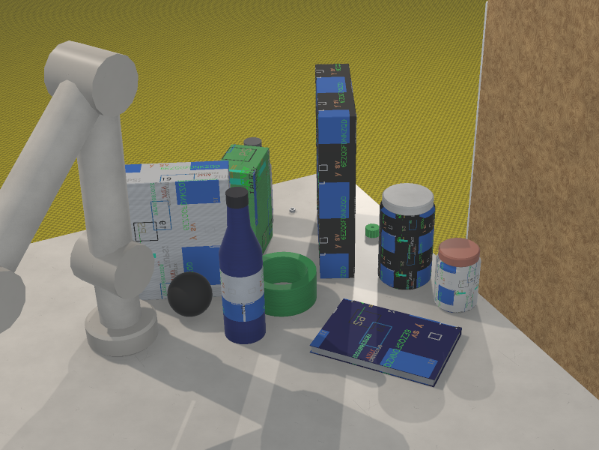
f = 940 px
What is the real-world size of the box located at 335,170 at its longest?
0.34 m.
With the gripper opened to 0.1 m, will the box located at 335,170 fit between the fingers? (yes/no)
Yes.
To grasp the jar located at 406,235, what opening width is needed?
0.08 m.
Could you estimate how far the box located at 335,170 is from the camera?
1.37 m.
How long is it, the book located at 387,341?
0.18 m.
